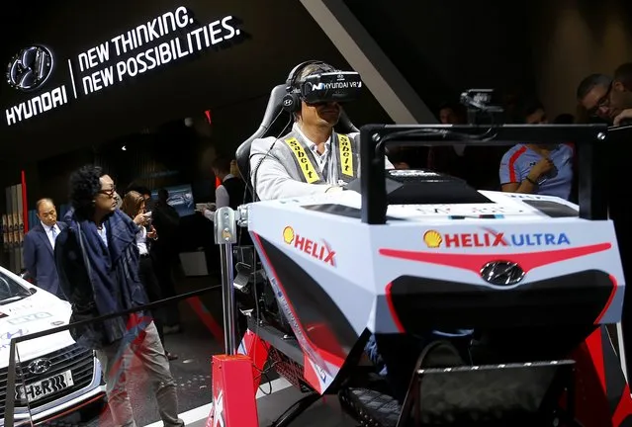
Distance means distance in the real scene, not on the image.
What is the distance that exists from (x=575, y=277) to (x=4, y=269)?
423cm

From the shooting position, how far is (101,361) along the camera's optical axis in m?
3.44

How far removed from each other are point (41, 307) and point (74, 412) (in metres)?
1.14

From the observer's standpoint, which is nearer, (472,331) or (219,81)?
(472,331)

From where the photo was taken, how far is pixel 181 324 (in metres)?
3.53

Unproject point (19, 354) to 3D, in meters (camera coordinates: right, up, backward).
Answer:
(-1.23, -0.59, -3.12)

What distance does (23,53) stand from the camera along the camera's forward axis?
5.91 metres

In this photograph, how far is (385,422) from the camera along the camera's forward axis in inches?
78.5

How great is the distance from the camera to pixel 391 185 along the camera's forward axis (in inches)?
79.7

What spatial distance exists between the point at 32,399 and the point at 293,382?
121 centimetres

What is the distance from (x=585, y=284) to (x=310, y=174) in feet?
3.88

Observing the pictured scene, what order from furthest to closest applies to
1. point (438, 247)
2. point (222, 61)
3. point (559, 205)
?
point (222, 61) > point (559, 205) > point (438, 247)

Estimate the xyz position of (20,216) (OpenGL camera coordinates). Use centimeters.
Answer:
(-228, -3, -578)

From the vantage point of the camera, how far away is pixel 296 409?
2934 mm

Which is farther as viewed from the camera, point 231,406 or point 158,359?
point 158,359

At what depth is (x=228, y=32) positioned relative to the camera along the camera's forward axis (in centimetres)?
505

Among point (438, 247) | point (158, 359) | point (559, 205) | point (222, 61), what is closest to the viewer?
point (438, 247)

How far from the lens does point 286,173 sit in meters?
2.64

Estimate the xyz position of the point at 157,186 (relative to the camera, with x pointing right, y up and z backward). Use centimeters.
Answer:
(-115, 20, -544)

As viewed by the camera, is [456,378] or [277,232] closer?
[456,378]

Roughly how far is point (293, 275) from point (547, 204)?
28.5 inches

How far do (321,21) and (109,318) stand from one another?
245 centimetres

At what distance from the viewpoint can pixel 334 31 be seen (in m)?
4.73
